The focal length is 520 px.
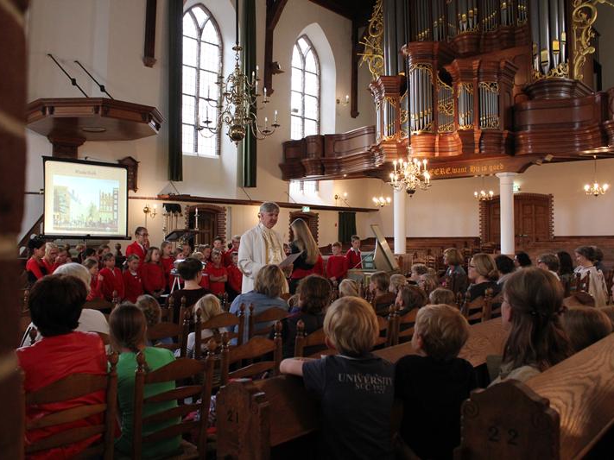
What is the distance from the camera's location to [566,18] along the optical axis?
1343 centimetres

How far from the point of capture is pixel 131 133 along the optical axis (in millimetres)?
12084

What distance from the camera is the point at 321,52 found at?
19036mm

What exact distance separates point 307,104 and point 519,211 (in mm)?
8185

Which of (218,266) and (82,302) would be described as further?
(218,266)

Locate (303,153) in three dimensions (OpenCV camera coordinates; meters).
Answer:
(-0.12, -2.48, 16.78)

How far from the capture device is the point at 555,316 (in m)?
2.32

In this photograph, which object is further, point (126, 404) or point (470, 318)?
point (470, 318)

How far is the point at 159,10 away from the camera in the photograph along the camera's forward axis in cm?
1373

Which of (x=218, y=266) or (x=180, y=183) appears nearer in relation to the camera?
(x=218, y=266)

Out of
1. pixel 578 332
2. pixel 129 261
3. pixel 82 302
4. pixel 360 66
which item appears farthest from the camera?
pixel 360 66

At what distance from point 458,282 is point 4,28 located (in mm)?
6972

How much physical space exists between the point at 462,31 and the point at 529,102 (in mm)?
3859

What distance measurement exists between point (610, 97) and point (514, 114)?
6.30 feet

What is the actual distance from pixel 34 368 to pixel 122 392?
454mm

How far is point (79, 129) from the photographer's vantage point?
11.4m

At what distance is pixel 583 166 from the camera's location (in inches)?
656

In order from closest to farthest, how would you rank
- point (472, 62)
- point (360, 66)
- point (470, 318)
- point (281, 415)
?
point (281, 415) < point (470, 318) < point (472, 62) < point (360, 66)

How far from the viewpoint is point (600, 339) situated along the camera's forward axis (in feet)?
8.46

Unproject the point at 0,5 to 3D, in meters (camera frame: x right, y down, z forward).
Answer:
(-0.22, -0.16, 0.37)

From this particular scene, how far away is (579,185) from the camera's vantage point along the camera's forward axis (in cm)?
1686

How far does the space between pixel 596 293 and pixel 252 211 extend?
11209 millimetres

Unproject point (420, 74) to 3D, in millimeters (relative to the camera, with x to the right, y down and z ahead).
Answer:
(2798, -3822, 12851)
